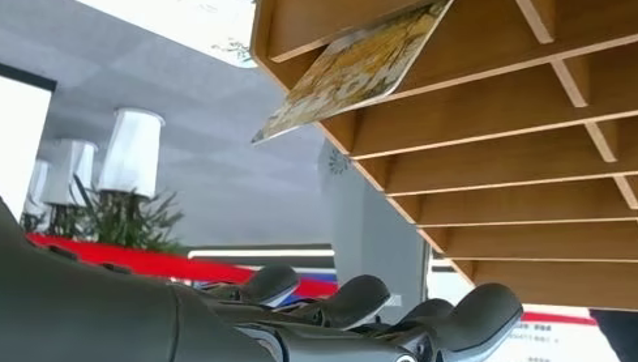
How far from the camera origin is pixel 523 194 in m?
0.23

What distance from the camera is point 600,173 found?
0.18m

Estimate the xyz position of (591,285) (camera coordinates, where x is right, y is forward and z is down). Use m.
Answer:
(0.121, 0.255, 0.046)

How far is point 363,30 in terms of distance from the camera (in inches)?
6.97

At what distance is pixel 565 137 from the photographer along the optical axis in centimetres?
19.6

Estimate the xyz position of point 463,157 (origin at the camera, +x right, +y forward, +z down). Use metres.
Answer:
(0.057, 0.227, -0.009)

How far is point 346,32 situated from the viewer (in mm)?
181

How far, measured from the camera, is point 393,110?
0.23 meters

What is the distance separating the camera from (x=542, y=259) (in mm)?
250

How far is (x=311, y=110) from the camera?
0.16 meters

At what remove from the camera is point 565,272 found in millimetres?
264

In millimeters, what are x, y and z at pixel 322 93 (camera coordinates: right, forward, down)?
(1, 160, -24)
